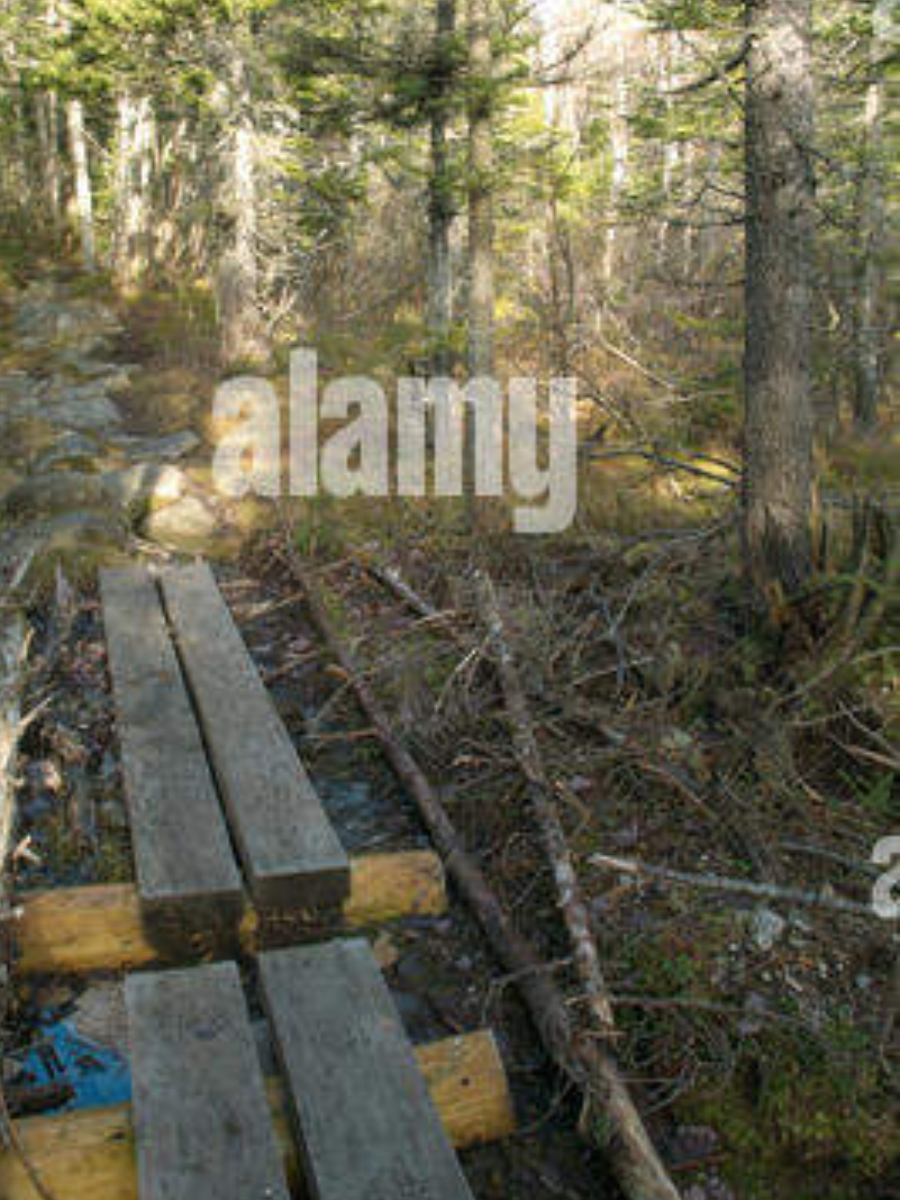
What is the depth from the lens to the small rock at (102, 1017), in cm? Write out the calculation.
Opposite edges: (108, 979), (108, 1048)
Physical size across the line of sight ≈ 25.3 cm
Apparent size = 1048 − 979 = 69 px
Focal length ≈ 1040 px
Distance from the camera = focal length × physical size / apparent size = 1040 × 25.3 / 69 = 381.3 cm
